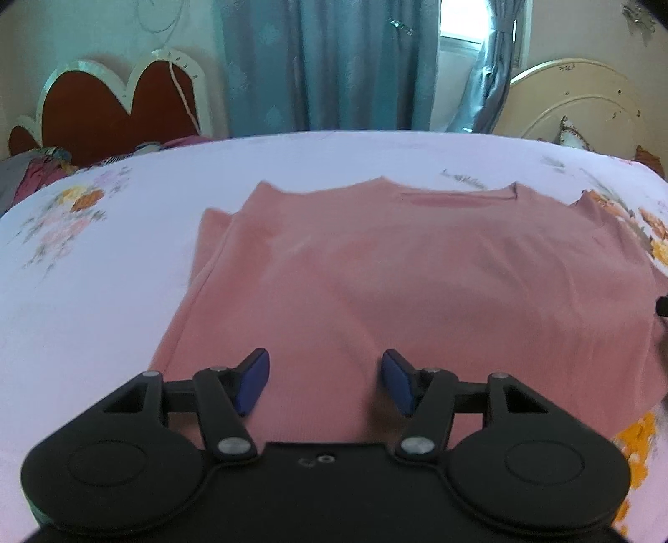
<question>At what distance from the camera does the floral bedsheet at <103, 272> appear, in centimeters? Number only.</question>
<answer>23.7</answer>
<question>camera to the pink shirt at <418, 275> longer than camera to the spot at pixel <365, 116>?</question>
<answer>No.</answer>
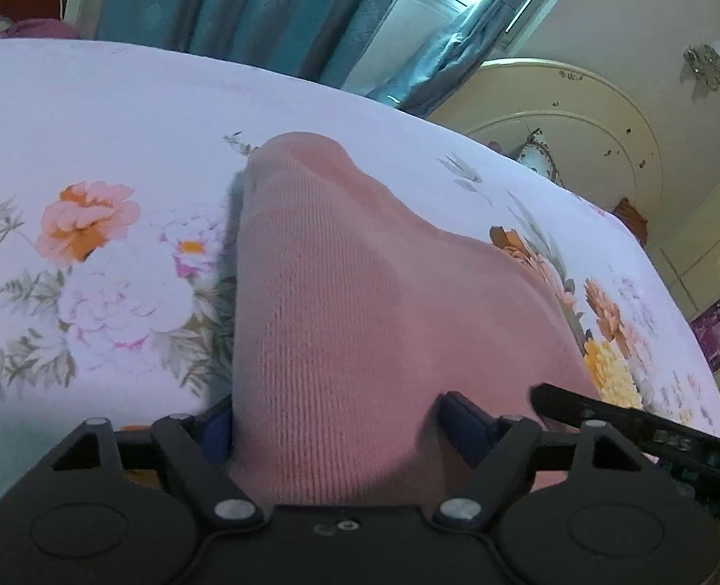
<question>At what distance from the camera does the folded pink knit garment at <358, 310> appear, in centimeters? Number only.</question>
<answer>13.8</answer>
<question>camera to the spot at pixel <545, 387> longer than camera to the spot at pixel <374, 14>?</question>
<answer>No.</answer>
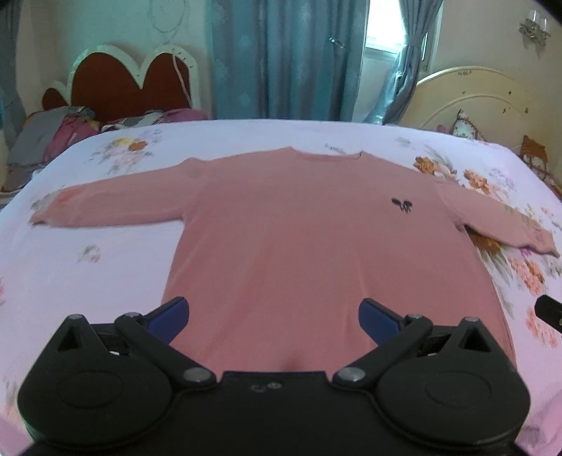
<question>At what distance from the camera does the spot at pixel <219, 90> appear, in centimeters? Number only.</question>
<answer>134.6</answer>
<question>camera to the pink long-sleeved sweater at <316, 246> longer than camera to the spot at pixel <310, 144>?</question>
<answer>No.</answer>
